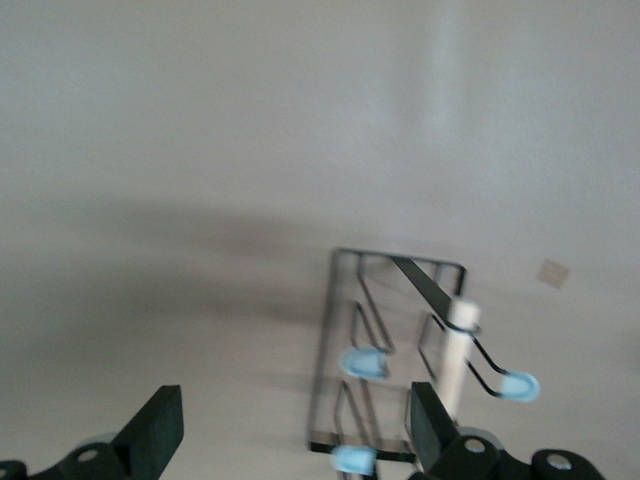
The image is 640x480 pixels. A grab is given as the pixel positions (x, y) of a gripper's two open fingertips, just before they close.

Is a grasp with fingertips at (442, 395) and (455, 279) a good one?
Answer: Yes

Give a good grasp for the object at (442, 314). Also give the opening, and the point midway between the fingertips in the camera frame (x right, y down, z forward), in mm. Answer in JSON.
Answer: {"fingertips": [[412, 334], [474, 328]], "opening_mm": 41, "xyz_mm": [78, 57, 251]}

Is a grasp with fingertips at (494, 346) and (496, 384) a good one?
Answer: Yes

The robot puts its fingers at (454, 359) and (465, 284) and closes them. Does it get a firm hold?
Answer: No

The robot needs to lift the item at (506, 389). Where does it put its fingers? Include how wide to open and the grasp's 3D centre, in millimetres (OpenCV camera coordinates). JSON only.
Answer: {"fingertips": [[496, 391], [499, 339]], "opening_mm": 37, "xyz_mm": [115, 80, 253]}

